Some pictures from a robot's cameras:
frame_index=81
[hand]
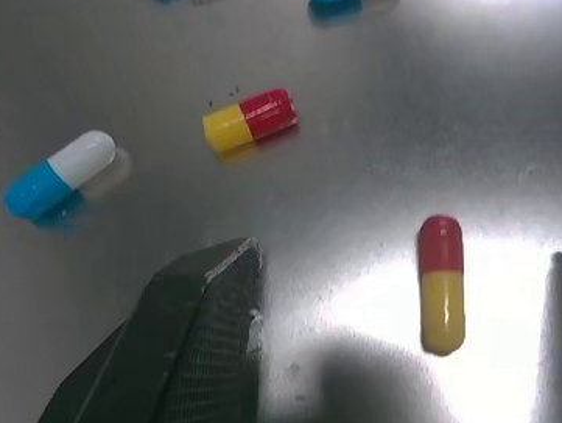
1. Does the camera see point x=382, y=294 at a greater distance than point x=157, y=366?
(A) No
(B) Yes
B
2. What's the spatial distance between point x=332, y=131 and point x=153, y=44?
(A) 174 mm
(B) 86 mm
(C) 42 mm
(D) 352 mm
C
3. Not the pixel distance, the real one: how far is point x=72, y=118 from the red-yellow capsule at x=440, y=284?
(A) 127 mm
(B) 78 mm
B
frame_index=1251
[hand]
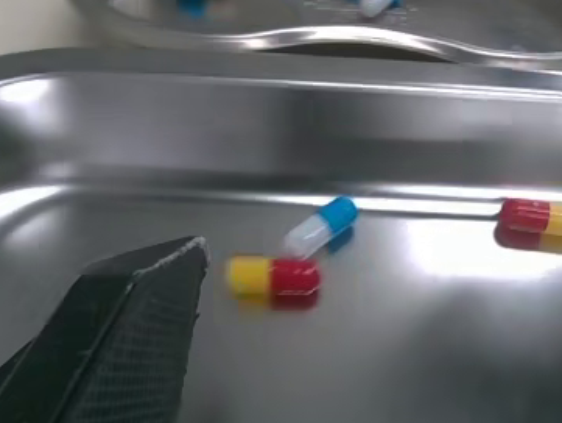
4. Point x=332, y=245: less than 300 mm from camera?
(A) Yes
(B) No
A
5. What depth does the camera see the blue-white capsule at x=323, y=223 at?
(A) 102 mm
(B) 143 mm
B
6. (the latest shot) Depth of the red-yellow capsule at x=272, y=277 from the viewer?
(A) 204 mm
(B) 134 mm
B
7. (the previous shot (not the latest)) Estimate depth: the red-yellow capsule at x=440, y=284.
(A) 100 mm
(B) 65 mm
A
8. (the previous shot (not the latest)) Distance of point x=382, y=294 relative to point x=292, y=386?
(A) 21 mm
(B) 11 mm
A
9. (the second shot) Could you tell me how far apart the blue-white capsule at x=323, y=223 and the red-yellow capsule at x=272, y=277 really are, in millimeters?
18 mm
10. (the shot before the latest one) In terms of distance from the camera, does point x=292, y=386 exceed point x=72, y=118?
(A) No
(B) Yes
A
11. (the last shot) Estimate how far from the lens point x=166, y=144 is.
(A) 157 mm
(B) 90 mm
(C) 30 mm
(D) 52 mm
A
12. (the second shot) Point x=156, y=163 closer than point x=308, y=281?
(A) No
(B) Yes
A
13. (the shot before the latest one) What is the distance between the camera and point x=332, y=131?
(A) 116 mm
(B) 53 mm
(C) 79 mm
A
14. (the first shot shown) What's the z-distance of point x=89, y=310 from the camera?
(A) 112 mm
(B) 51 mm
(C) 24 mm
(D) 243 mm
A
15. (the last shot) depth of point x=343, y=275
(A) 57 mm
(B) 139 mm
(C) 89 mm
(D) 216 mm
B
